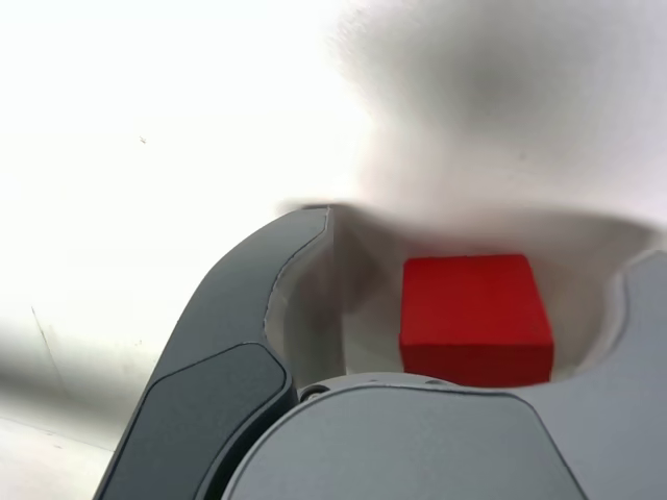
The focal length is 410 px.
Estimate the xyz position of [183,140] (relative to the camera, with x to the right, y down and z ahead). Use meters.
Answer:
(-0.048, -0.036, 0.132)

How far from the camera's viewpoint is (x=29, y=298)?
0.198 metres

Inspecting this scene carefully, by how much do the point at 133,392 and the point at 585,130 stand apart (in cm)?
24.5

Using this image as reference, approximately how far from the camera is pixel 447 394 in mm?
59

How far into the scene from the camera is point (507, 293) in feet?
0.371

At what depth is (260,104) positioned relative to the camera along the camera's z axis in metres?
0.120

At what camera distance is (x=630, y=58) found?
95mm

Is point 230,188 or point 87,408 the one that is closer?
point 230,188

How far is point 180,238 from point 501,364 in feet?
0.391

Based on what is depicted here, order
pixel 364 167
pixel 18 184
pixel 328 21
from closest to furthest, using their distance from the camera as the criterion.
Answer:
pixel 328 21 → pixel 364 167 → pixel 18 184

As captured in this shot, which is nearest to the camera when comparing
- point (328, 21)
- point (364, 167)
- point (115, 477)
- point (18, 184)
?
point (115, 477)

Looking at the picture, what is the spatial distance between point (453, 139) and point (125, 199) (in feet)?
0.385

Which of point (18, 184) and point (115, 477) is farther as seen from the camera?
point (18, 184)

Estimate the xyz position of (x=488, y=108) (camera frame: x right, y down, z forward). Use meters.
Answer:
(0.042, -0.038, 0.108)

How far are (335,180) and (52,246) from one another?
0.130 m

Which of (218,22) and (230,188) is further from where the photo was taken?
(230,188)

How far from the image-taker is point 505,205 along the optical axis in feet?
0.402

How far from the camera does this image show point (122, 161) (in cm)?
14.1

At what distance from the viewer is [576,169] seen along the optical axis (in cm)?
11.2

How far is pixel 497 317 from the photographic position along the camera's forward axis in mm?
107

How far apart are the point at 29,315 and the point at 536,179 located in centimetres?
23.7

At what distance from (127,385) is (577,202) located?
0.769 feet

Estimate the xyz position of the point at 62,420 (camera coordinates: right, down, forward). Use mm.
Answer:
(-178, 113, 268)
